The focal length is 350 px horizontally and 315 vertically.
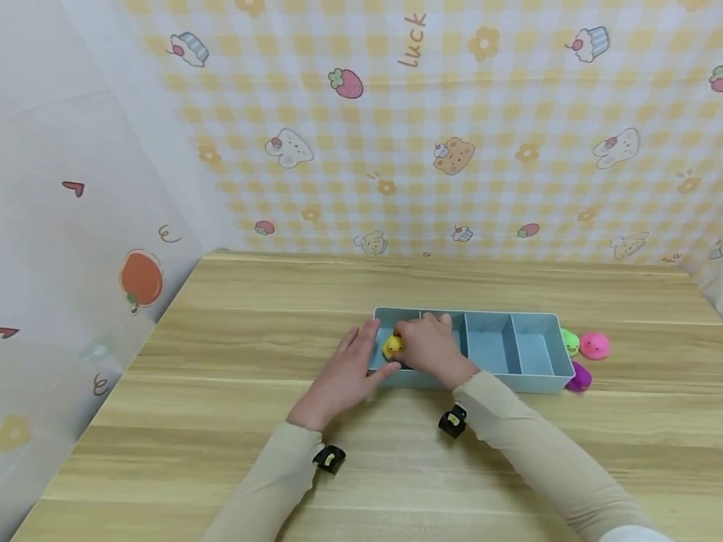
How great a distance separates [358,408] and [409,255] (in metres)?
0.349

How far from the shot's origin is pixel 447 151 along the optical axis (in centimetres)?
53.5

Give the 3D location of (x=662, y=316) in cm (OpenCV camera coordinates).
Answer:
(53.4, 9.0, 55.5)

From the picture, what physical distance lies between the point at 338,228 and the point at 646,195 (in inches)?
21.79

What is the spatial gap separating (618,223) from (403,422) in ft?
1.788

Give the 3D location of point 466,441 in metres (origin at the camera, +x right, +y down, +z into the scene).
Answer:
(0.142, 0.256, 0.459)

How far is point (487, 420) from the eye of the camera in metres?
0.370

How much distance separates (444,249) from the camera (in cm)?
70.1

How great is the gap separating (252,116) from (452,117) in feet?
0.961

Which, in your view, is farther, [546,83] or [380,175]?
[380,175]

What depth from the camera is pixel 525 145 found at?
0.516m

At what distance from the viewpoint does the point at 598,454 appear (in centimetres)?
42.5

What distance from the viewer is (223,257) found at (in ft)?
2.509

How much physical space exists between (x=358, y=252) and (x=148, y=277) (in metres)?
0.370

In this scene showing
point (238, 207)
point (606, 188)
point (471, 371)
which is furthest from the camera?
point (238, 207)

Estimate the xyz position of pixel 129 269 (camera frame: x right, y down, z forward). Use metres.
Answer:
(-0.364, -0.003, 0.617)

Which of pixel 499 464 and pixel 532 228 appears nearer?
pixel 499 464

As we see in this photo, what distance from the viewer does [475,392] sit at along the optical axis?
0.378 m

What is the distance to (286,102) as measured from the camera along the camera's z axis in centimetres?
51.6

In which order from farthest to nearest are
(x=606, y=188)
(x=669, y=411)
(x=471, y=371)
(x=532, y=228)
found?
(x=532, y=228)
(x=606, y=188)
(x=669, y=411)
(x=471, y=371)

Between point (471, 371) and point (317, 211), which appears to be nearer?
point (471, 371)

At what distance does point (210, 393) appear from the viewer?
21.87 inches

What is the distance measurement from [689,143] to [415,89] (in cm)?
42.4
